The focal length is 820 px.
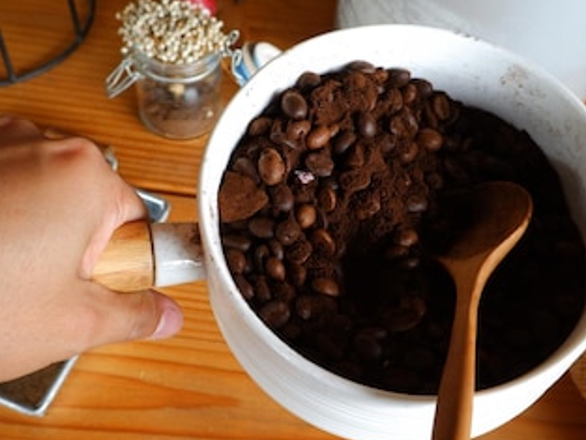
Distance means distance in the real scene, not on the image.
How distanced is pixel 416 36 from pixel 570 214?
10 cm

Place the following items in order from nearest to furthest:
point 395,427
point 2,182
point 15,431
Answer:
point 395,427 → point 2,182 → point 15,431

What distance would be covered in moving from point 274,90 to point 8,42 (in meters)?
0.30

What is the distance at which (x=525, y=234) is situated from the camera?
0.35m

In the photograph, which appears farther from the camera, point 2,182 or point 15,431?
point 15,431

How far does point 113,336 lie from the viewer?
37cm

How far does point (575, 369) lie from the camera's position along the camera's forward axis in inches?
16.6

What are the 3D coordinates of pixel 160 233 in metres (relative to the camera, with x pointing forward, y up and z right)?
(0.33, -0.01, -0.05)

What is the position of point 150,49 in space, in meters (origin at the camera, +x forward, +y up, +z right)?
(0.49, 0.10, -0.08)

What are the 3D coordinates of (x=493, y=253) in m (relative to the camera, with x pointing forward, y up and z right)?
(0.31, -0.01, 0.08)

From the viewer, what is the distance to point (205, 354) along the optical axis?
0.46 metres

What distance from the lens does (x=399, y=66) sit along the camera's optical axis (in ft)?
1.24

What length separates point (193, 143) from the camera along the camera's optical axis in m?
0.54

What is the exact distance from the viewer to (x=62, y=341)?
1.14 feet

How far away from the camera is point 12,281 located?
1.06 ft

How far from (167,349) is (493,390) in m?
0.24

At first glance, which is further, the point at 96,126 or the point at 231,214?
the point at 96,126

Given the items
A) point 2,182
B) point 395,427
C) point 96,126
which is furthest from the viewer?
point 96,126

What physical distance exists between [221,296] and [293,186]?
0.23 ft

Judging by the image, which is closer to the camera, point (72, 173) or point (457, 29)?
point (72, 173)

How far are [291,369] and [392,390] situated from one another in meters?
0.04

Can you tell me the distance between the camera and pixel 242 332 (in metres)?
0.29

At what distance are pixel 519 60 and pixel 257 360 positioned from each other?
6.8 inches
